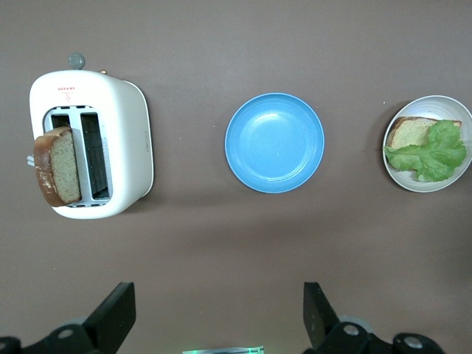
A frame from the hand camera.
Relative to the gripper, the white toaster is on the left.
